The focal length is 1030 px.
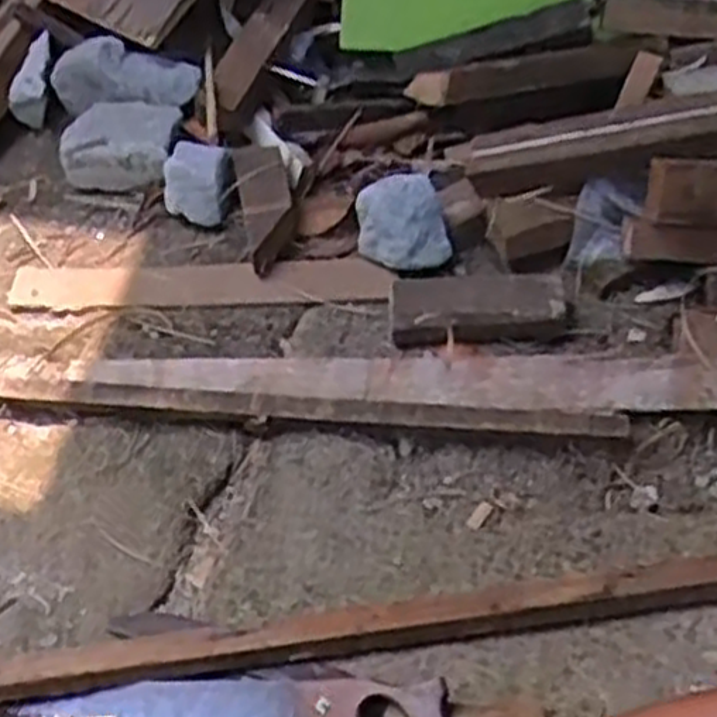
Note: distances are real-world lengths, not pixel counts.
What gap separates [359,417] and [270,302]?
207 millimetres

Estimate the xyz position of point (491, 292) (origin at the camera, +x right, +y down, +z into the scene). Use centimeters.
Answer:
(13.2, -6.5, 102.7)

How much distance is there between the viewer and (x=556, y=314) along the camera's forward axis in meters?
1.04

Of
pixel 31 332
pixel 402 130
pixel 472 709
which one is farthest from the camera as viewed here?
pixel 402 130

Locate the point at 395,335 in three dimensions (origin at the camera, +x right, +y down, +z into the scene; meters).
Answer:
(0.038, -0.024, 1.052)

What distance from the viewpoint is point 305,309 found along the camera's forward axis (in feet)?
3.61

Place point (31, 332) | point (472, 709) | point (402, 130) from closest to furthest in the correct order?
1. point (472, 709)
2. point (31, 332)
3. point (402, 130)

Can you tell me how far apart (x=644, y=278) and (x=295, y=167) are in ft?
1.32

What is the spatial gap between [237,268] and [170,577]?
1.198 ft

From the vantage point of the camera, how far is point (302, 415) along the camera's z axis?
3.172 feet

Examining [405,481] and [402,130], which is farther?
[402,130]

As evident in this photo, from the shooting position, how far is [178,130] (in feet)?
3.97

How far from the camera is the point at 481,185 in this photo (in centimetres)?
111.7

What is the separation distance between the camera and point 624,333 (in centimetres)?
108.7

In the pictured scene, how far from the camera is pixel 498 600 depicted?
841mm

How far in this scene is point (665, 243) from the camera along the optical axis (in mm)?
1076

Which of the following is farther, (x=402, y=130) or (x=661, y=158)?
(x=402, y=130)

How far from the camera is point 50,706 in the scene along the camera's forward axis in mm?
799

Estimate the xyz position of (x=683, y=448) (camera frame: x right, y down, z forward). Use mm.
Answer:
(311, 85, 1007)

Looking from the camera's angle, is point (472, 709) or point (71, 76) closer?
point (472, 709)

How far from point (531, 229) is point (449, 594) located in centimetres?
42.8

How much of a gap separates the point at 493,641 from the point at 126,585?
315 millimetres

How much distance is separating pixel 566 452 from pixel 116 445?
0.43 metres
